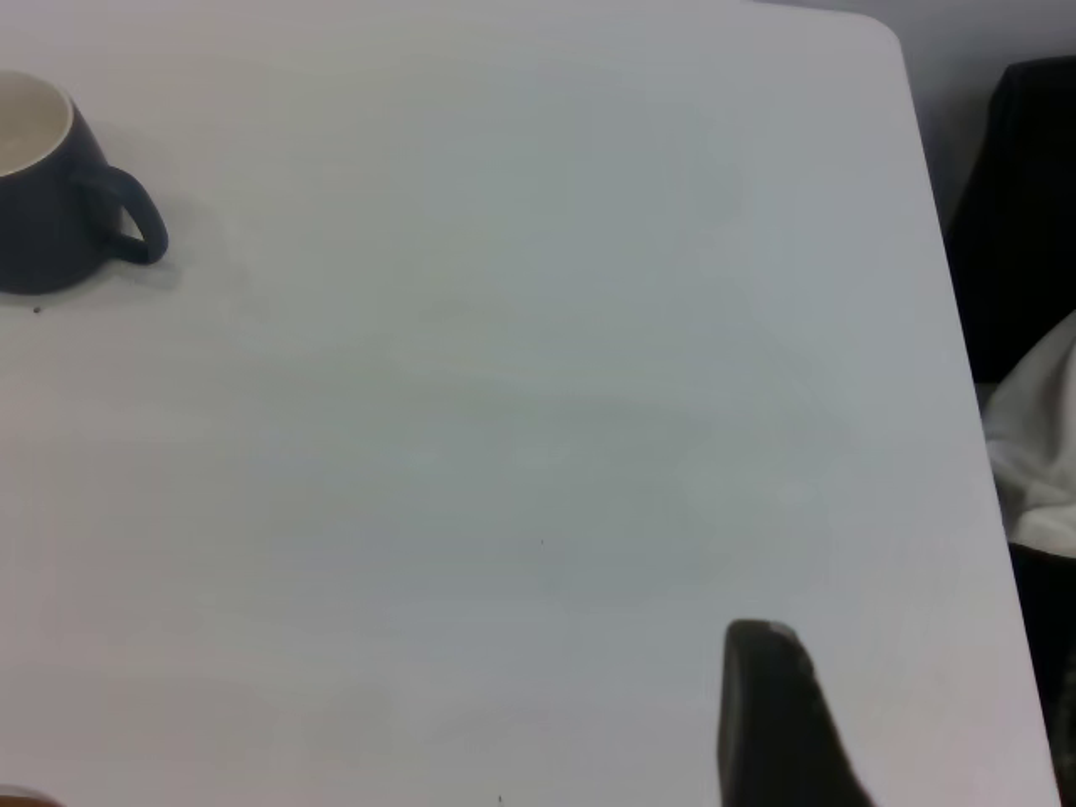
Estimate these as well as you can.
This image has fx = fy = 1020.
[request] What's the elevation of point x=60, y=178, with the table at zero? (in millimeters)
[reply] 78 mm
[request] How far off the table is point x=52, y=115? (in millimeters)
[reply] 78 mm
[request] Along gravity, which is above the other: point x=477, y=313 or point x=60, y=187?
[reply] point x=60, y=187
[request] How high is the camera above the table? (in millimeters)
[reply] 472 mm
